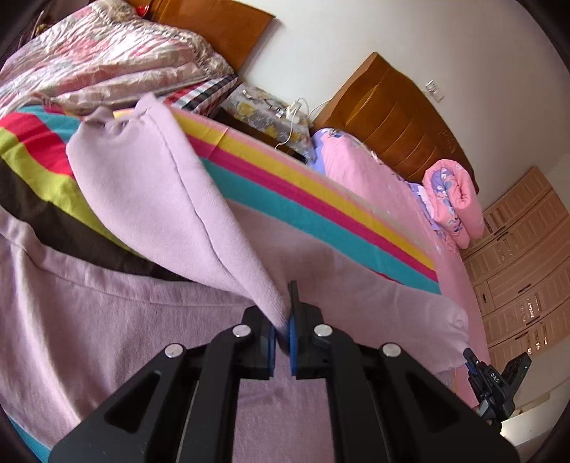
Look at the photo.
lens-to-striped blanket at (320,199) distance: 15 inches
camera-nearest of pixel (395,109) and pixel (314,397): Pixel (314,397)
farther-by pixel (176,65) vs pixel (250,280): 23 inches
